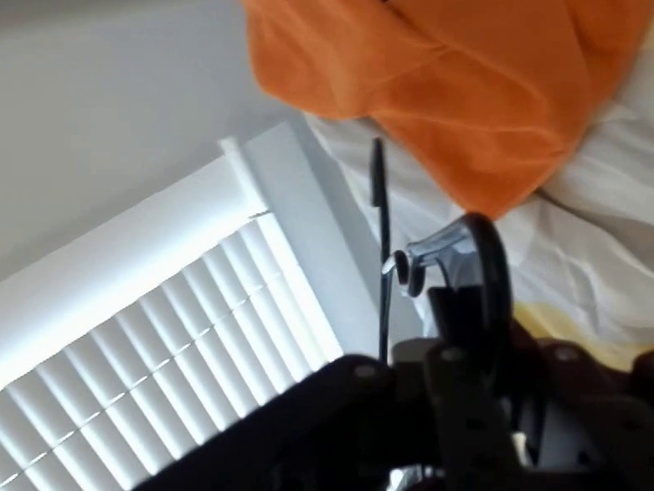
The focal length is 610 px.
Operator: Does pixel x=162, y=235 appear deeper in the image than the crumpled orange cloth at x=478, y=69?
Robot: yes
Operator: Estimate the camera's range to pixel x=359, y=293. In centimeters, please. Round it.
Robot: approx. 122 cm
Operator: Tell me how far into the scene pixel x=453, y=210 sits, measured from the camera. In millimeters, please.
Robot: approx. 680 mm
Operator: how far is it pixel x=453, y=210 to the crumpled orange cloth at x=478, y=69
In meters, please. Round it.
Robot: approx. 0.20 m
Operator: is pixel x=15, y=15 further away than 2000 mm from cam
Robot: no
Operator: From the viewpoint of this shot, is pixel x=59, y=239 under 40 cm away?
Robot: no
